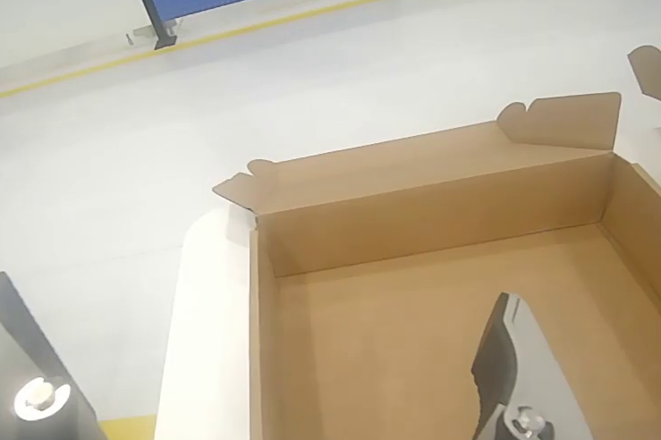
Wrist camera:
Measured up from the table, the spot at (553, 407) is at 22.2 cm.
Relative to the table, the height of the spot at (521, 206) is 3.0 cm.
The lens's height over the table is 31.4 cm.
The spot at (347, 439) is 0.0 cm above the table.
